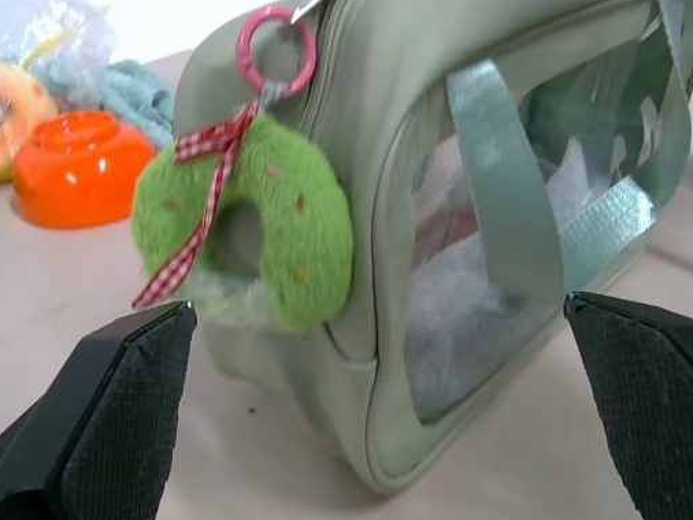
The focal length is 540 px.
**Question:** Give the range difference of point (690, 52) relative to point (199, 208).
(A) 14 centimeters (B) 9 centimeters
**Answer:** B

